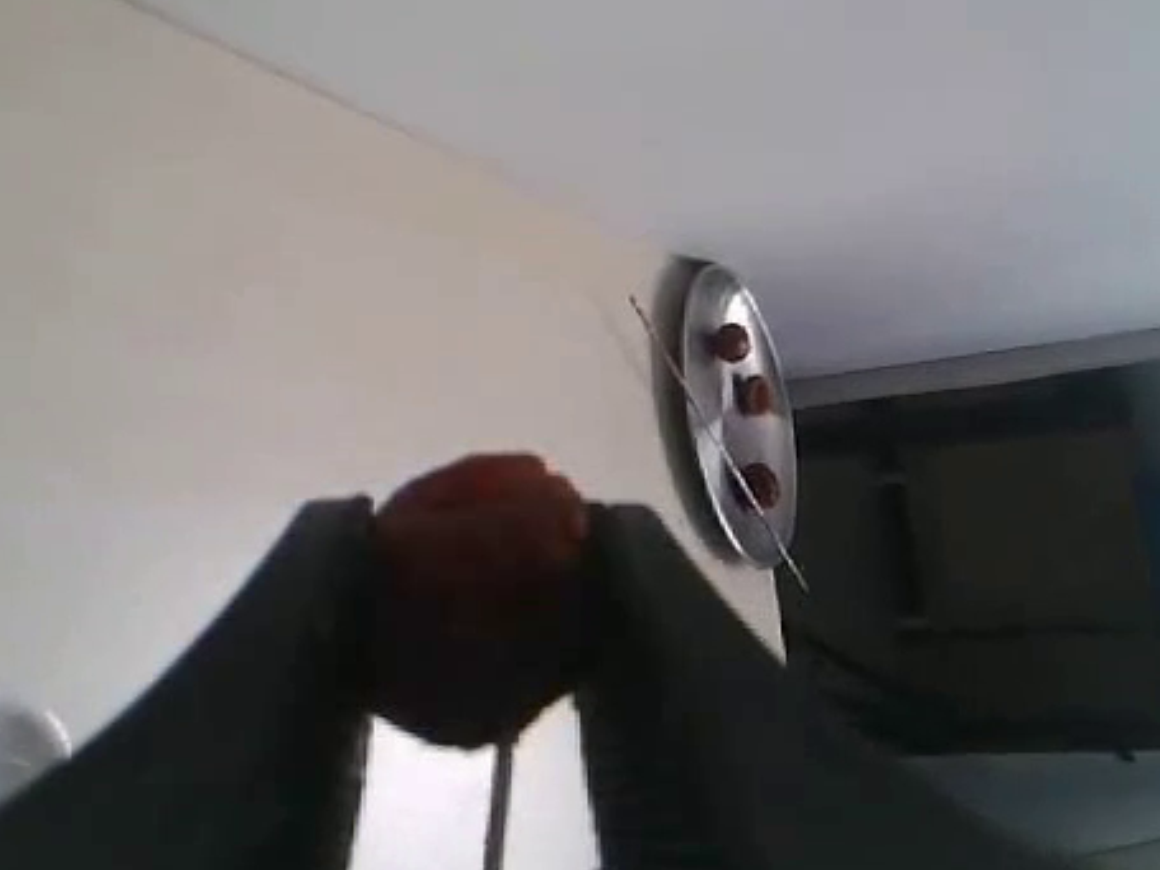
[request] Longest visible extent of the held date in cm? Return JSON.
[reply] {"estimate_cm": 2.5}
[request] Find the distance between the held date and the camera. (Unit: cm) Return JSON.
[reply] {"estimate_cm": 10.4}
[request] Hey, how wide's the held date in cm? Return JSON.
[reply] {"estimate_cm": 1.7}
